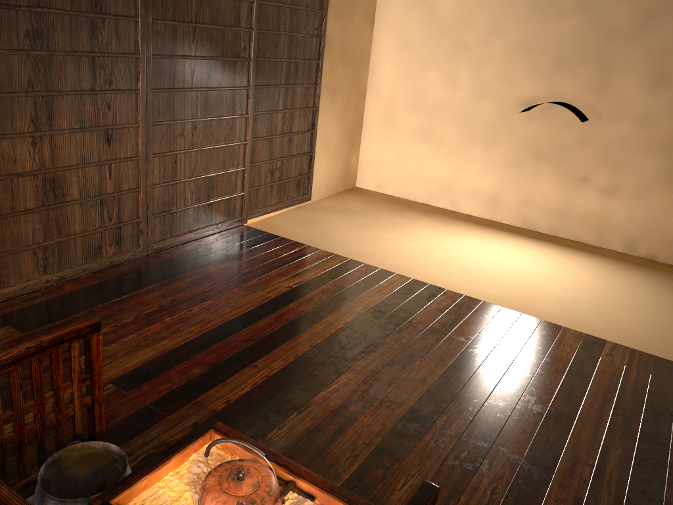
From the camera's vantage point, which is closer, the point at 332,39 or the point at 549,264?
the point at 549,264

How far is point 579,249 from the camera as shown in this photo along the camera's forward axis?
4729mm

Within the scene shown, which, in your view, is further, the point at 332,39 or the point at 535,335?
the point at 332,39

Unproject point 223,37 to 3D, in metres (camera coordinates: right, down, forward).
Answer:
(-0.73, -1.28, 3.77)

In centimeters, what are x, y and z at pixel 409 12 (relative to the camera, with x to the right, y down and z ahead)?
(66, -201, 525)

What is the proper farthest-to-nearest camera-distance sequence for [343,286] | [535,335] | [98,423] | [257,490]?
1. [343,286]
2. [535,335]
3. [98,423]
4. [257,490]

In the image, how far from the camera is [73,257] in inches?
127

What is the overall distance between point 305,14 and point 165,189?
1854mm

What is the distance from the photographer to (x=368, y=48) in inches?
216

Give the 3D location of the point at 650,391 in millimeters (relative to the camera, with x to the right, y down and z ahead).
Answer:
(1467, 729, 2723)

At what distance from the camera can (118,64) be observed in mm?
3159

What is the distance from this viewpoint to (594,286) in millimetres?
4027

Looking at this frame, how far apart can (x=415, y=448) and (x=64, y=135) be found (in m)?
2.29

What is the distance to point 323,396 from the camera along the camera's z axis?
2.42 metres

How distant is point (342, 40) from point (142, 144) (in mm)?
2341

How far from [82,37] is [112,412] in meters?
1.88

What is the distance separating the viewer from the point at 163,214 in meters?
3.70

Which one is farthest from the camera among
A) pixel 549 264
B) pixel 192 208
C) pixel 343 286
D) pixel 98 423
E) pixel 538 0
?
pixel 538 0

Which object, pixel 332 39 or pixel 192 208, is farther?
pixel 332 39

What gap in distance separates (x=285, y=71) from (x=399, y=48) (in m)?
1.40

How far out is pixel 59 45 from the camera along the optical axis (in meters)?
2.85

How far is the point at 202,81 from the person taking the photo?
12.2ft

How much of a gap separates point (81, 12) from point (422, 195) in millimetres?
3489
